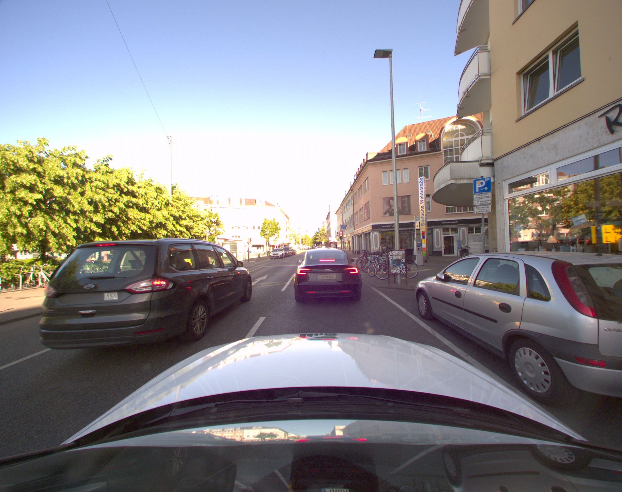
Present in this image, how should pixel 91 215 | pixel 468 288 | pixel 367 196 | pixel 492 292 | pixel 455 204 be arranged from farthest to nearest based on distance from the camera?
1. pixel 367 196
2. pixel 455 204
3. pixel 91 215
4. pixel 468 288
5. pixel 492 292

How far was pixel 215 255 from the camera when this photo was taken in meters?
5.11

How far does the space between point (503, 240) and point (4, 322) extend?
1473 centimetres

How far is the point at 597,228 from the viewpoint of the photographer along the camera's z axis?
5713mm

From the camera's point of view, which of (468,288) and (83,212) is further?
(83,212)

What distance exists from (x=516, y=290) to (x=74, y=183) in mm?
17699

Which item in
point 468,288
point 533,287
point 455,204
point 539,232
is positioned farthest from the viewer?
point 455,204

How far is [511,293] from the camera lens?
2579 mm

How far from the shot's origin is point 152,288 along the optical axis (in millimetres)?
3125

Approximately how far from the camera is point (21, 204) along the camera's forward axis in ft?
32.0

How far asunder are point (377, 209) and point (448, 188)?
1770cm

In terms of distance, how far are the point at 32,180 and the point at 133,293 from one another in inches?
473

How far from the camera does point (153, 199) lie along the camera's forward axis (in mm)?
16112

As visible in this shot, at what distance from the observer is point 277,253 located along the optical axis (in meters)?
33.4

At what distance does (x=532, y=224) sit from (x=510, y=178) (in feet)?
6.10

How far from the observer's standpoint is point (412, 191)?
84.6ft

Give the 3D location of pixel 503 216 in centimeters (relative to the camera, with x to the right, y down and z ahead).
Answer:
(666, -97, 824)

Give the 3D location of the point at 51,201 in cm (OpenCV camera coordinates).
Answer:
(-1249, -200, 1102)

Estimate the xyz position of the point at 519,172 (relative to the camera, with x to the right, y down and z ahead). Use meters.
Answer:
(6.61, -2.31, 7.54)

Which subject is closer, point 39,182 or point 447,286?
point 447,286

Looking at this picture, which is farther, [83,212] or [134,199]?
[134,199]

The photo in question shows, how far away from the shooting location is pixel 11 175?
9.87 metres

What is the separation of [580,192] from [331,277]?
13.6m
